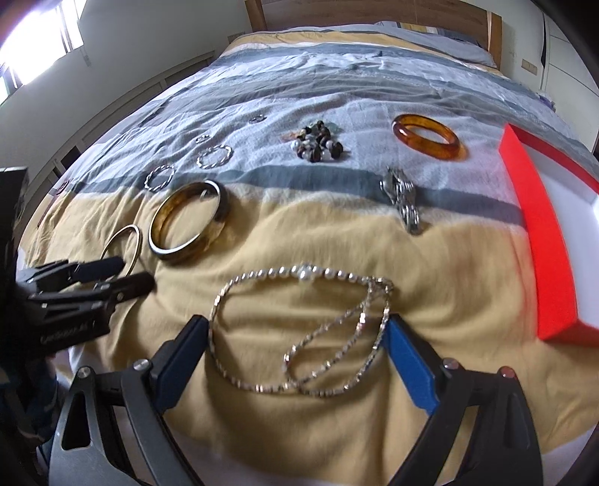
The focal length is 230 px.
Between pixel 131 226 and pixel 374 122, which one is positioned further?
pixel 374 122

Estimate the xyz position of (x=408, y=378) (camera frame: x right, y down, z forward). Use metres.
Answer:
(0.044, 0.050, 0.073)

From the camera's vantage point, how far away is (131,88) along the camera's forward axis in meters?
0.89

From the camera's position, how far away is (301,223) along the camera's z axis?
0.464 feet

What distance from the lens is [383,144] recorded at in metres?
0.18

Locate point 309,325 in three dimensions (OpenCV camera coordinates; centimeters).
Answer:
(0.6, 3.5, 10.4)

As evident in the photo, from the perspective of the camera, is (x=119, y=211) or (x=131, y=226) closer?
(x=131, y=226)

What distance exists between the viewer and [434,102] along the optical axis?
240 millimetres

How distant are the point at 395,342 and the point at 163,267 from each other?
147mm

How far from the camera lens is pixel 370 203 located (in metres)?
0.15

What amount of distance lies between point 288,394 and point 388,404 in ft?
0.14

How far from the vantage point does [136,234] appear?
0.17 m

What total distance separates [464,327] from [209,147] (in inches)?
11.03

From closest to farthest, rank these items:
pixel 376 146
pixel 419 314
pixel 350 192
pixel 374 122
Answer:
pixel 419 314 < pixel 350 192 < pixel 376 146 < pixel 374 122

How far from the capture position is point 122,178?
0.24 m

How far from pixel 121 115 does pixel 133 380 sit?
1.60 m

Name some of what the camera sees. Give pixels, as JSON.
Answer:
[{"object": "open red box", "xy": [539, 239]}, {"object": "silver chain necklace", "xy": [303, 273]}, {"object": "thin bangle", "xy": [138, 247]}]

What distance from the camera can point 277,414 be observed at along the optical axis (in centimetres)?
7.9
